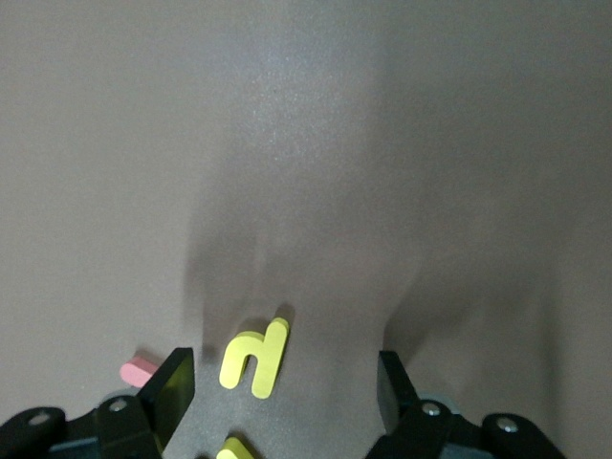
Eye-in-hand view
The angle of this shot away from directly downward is 7°.
